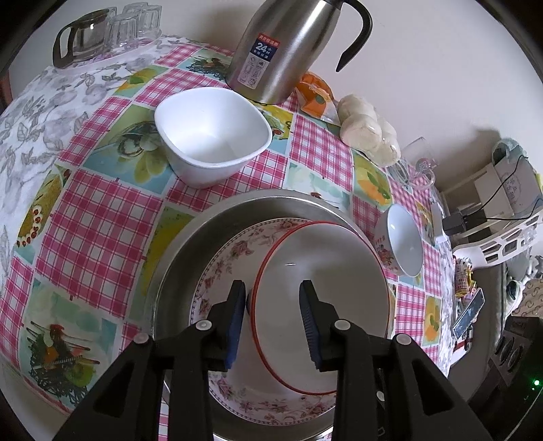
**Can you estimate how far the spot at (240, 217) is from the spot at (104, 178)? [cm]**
16.0

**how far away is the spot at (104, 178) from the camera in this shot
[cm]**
16.2

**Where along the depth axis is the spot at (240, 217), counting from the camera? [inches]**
6.0

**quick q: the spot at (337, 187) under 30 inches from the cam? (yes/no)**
Yes

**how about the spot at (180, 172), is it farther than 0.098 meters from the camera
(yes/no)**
Yes

